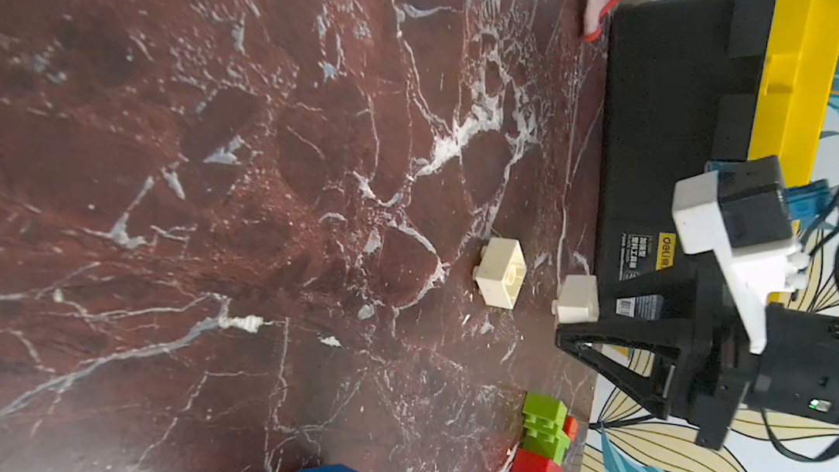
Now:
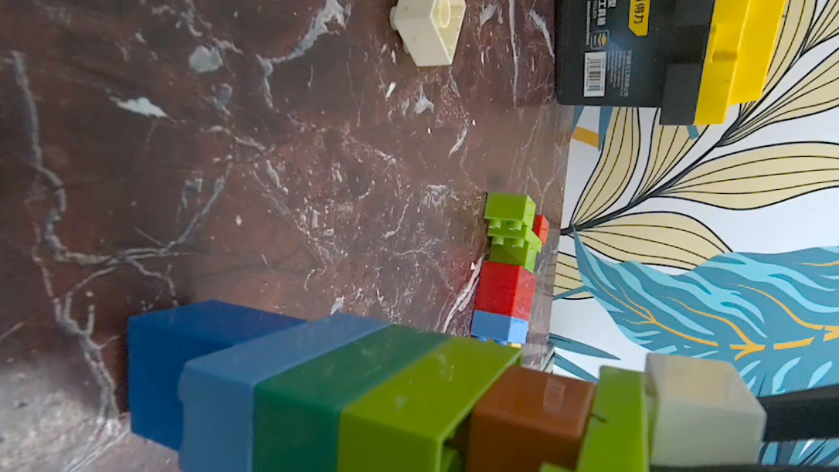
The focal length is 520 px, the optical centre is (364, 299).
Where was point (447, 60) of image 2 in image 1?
[509, 305]
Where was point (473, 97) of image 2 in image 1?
[523, 319]
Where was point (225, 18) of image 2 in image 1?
[380, 287]
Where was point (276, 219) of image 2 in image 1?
[382, 408]
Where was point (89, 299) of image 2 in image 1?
[280, 454]
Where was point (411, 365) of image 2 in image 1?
out of view
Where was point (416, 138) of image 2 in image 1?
[478, 351]
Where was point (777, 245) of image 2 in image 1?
out of view
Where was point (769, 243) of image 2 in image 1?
out of view
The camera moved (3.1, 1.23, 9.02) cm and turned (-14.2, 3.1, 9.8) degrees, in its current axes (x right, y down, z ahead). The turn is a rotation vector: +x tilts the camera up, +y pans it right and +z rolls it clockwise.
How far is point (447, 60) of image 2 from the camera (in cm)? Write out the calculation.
In image 1: (509, 305)
Lens distortion: small, but non-square pixels can throw off triangulation
Depth ~ 25.2 cm
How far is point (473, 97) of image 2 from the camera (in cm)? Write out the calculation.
In image 1: (523, 319)
Lens distortion: small, but non-square pixels can throw off triangulation
Depth ~ 35.2 cm
